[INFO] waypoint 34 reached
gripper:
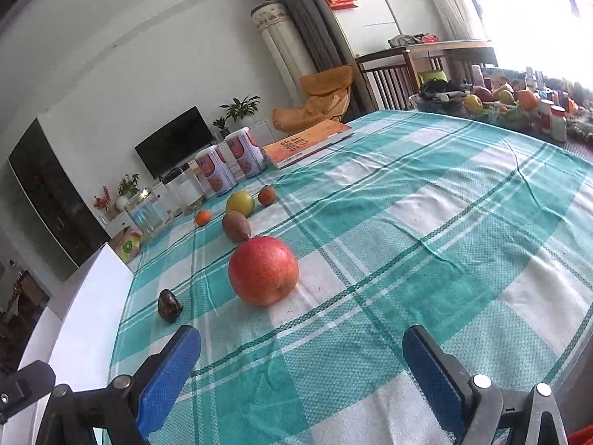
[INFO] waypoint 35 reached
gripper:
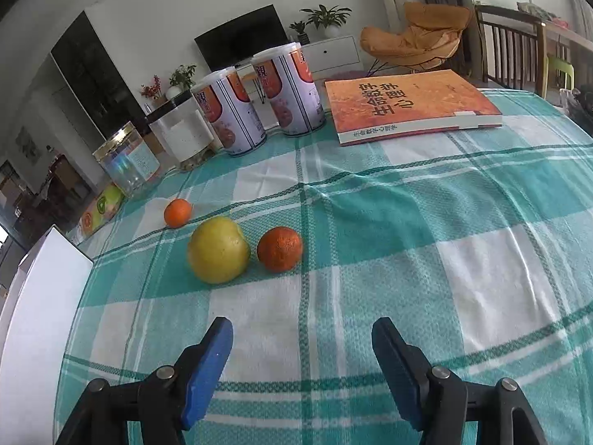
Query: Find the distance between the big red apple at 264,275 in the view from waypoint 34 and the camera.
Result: roughly 0.220 metres
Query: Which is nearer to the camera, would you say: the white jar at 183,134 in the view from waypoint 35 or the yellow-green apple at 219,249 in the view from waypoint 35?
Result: the yellow-green apple
